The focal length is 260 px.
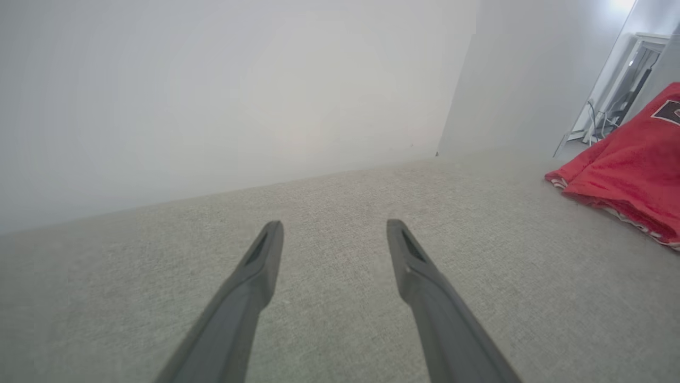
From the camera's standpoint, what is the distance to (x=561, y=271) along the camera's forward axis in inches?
8.44

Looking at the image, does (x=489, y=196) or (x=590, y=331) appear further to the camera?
(x=489, y=196)

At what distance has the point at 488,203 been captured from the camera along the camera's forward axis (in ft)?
0.961

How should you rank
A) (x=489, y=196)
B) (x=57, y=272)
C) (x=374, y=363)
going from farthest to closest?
(x=489, y=196) → (x=57, y=272) → (x=374, y=363)

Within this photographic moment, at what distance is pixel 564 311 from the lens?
183 millimetres

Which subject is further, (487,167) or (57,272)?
(487,167)

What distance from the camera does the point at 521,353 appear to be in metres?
0.158

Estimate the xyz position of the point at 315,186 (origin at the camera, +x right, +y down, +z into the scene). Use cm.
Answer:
(-2.7, 0.2, 31.2)

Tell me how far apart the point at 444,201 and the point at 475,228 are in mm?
48

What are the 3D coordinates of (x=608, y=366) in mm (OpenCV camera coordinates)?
(173, 116, 153)

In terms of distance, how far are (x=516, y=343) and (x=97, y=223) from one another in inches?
14.50

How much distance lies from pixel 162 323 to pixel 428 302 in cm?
17.5

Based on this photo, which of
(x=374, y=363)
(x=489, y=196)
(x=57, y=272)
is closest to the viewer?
(x=374, y=363)

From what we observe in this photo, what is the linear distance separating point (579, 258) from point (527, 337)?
119mm

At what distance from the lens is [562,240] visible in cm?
24.8

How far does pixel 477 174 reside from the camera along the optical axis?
35.6cm

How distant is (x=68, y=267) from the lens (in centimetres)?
20.0

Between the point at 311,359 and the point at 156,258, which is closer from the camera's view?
the point at 311,359

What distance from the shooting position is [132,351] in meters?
0.149

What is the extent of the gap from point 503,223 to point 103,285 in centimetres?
35.2

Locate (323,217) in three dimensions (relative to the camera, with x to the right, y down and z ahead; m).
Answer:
(-0.014, 0.033, 0.259)

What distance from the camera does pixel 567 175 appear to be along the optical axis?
358 millimetres

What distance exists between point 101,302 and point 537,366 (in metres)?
0.288
